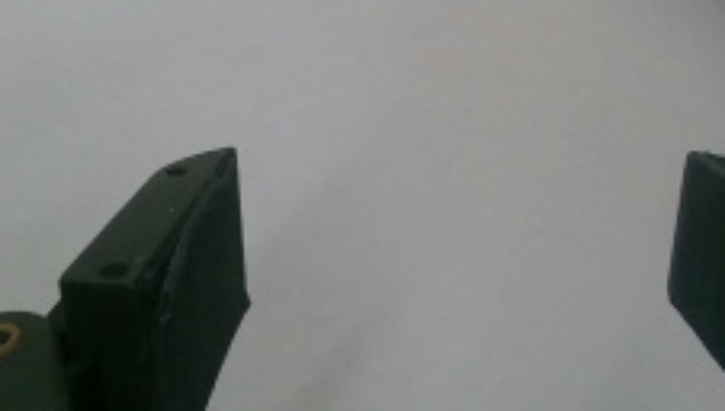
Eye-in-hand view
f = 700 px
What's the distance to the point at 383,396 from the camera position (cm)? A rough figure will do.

The camera is 17 centimetres from the point at 383,396.

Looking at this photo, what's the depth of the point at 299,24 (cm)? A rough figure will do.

It's about 23 centimetres away.

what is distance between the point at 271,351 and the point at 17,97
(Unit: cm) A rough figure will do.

~10 centimetres

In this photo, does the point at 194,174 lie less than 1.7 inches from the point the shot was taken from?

no

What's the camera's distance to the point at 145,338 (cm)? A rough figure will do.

7 centimetres.

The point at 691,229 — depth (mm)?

It's 106 millimetres away.

